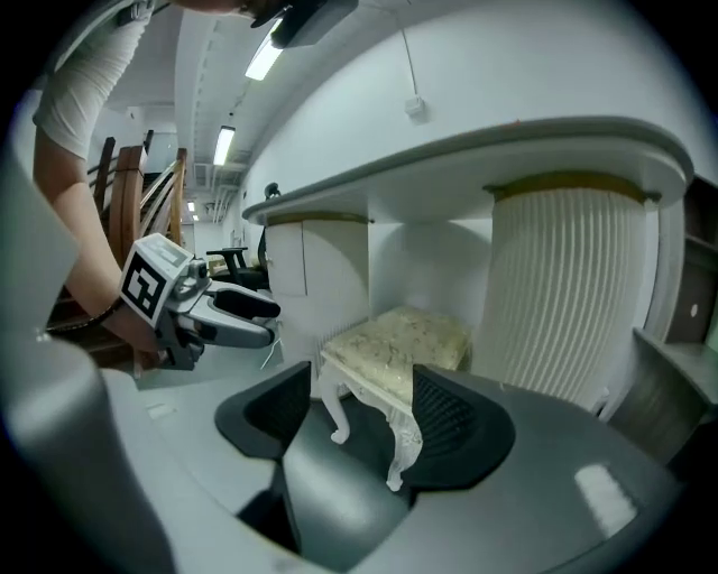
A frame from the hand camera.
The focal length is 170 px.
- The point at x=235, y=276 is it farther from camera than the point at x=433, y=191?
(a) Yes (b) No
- a
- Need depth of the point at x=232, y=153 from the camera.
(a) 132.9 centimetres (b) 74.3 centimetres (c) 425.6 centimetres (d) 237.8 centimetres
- d
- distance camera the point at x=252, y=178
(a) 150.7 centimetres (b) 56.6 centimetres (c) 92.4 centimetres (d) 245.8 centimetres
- d
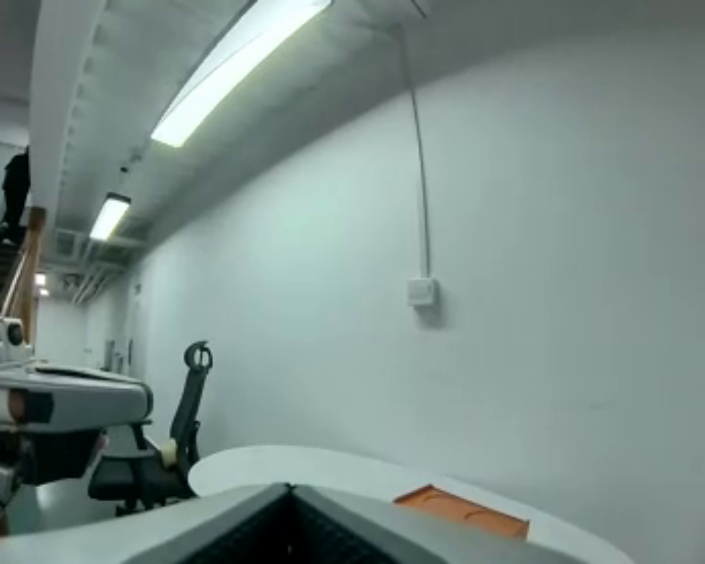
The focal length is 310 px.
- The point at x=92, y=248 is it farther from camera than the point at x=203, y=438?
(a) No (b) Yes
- b
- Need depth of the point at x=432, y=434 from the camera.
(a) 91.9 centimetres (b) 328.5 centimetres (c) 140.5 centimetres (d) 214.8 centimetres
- a
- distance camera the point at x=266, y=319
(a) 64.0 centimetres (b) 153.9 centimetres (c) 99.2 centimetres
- b
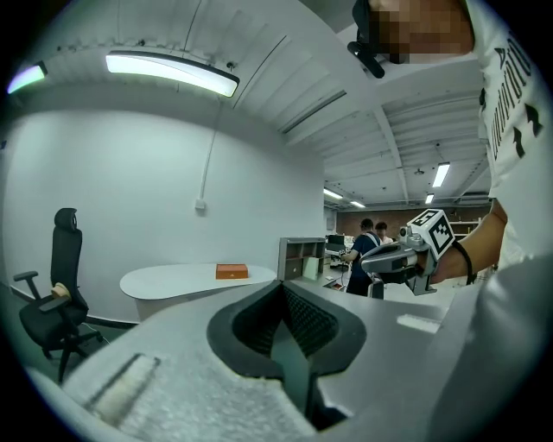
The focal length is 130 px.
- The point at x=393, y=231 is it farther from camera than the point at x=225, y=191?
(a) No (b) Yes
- b
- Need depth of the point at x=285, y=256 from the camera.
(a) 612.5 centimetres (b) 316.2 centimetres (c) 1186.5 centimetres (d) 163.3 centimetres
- d
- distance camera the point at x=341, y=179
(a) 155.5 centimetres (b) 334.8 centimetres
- b
